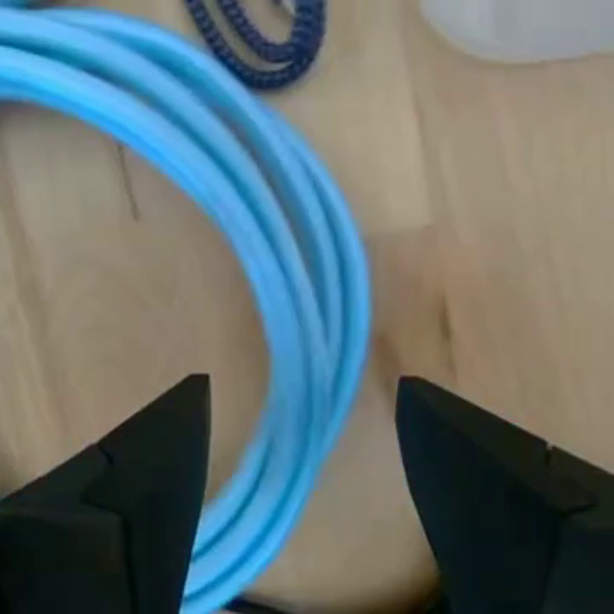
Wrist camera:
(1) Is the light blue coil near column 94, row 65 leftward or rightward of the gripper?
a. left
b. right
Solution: a
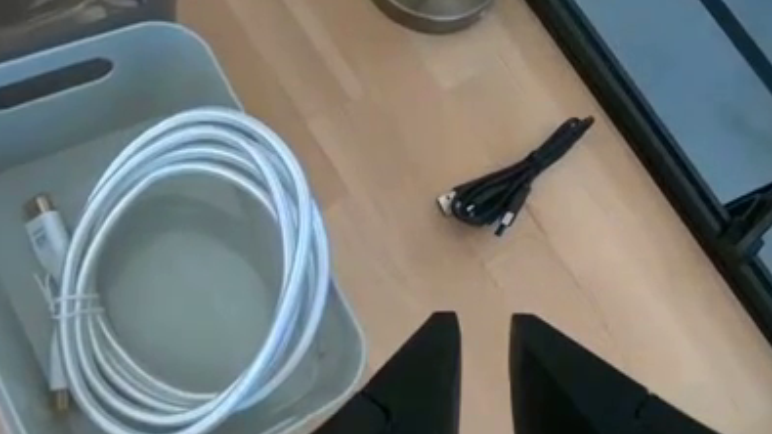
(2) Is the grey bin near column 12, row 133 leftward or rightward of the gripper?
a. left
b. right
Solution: a
